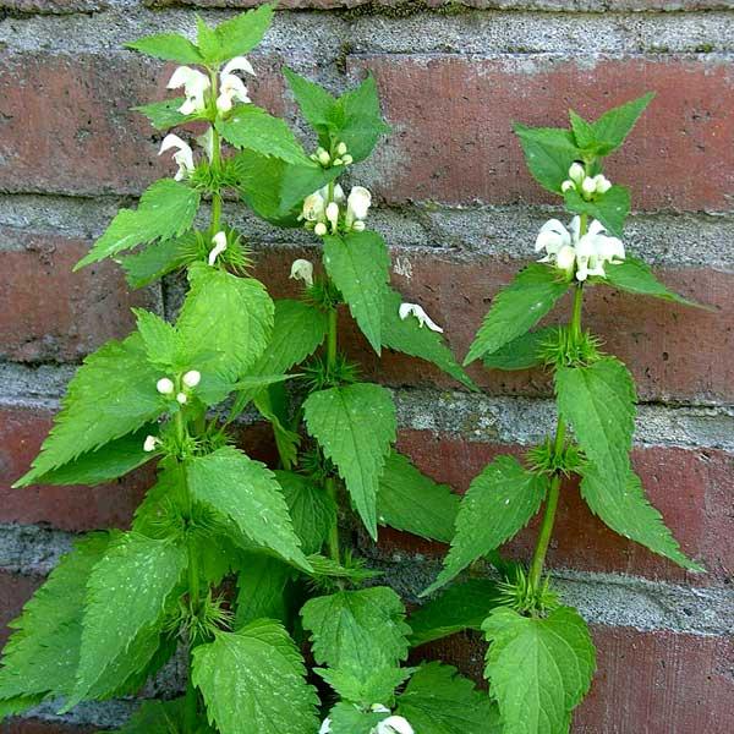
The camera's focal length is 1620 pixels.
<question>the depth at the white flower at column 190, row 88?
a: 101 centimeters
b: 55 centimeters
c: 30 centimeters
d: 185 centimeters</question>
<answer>b</answer>
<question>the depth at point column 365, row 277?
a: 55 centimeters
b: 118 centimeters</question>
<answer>a</answer>
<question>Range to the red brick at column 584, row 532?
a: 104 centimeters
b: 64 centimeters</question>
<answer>b</answer>
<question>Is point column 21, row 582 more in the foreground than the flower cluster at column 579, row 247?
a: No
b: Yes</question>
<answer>a</answer>
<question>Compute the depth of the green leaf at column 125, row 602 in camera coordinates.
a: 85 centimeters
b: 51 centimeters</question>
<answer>b</answer>
